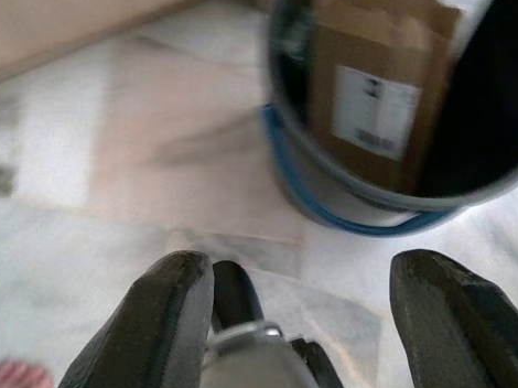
> In this image, is the white label narrower than 200 mm?
yes
> Give me the depth of the white label. Answer in a sentence.
The scene depth at the white label is 494 mm.
